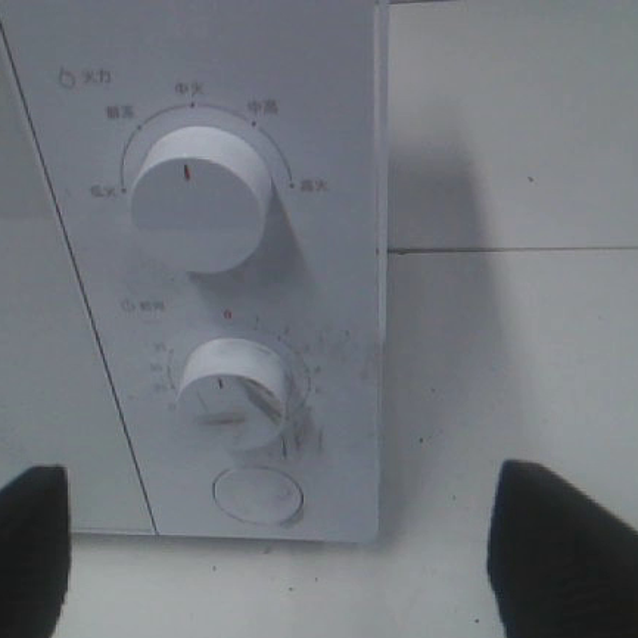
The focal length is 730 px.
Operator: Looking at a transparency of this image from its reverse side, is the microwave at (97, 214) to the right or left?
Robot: right
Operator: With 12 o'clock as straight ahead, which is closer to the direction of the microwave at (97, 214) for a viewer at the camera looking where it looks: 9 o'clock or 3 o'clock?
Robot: 9 o'clock
